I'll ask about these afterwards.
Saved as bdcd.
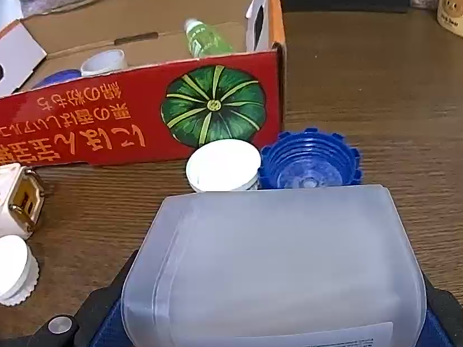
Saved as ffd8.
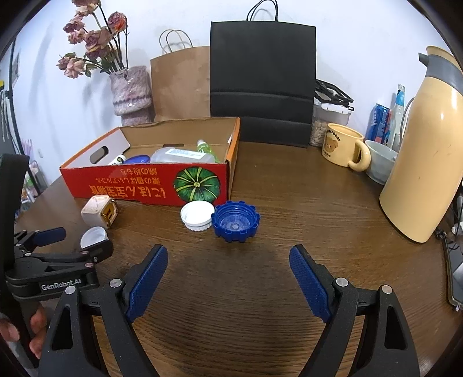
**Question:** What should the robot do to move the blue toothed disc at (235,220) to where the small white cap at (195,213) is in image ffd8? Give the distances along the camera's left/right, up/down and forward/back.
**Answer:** Left by 4.6 cm, up by 0.6 cm, forward by 0.9 cm.

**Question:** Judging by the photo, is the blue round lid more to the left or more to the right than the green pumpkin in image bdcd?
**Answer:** Right.

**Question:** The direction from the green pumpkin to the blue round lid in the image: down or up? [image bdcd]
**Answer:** Down.

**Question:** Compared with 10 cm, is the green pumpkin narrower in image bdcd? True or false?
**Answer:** True.

